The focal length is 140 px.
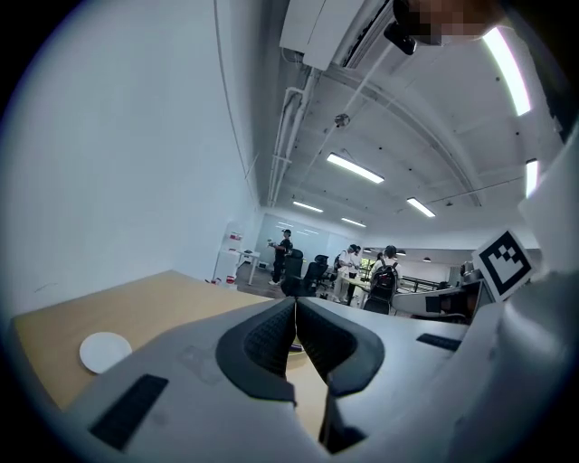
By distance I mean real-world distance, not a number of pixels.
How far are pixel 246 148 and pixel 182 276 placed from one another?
67.42 inches

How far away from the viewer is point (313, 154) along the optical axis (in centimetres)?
321.4

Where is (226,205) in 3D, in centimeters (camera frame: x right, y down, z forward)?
(-87.0, -34.3, 170.5)

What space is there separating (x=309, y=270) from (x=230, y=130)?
248.5cm

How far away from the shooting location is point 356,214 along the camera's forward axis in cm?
508.7

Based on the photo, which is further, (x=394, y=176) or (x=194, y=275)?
(x=394, y=176)

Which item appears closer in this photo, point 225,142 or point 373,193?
point 225,142

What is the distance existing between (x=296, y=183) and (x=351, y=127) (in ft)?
10.270

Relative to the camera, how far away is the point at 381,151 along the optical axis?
7.733 feet

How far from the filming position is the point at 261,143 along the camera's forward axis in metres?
2.295

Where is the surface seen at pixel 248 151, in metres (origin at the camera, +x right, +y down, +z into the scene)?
(-0.641, -1.184, 1.798)

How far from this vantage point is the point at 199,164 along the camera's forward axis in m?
0.824

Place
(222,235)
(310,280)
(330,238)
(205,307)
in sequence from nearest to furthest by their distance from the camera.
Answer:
1. (205,307)
2. (222,235)
3. (310,280)
4. (330,238)

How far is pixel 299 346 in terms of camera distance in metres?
0.467

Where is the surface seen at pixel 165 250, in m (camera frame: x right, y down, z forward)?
(-0.832, 0.130, 0.702)

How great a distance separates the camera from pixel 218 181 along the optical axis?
48.67 inches

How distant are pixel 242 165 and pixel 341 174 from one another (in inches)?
114.82

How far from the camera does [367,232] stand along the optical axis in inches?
198.64

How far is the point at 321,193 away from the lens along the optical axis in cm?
494.8

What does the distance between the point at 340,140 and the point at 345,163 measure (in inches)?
36.10

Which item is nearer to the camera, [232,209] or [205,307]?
[205,307]

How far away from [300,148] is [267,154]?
85.6 cm

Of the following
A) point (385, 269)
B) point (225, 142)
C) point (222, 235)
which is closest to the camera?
point (225, 142)
